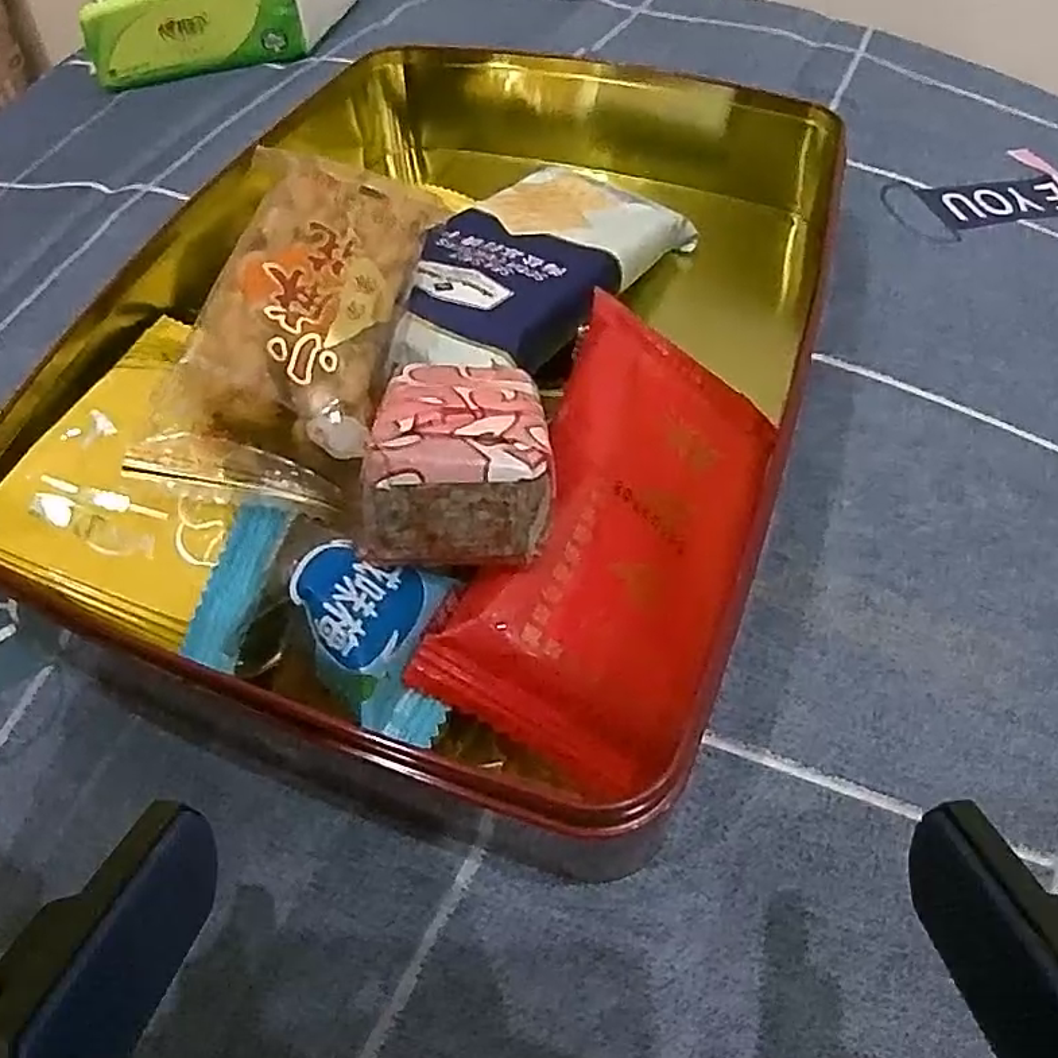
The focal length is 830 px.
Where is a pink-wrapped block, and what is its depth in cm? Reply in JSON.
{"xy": [453, 462], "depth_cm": 13.8}
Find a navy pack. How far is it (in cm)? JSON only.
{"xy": [514, 281], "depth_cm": 20.6}
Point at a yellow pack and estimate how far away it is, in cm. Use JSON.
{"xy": [82, 489], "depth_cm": 15.7}
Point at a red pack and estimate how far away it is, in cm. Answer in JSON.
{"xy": [635, 530], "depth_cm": 16.5}
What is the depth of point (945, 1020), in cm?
14.2
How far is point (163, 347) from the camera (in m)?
0.198
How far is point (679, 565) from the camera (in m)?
0.171
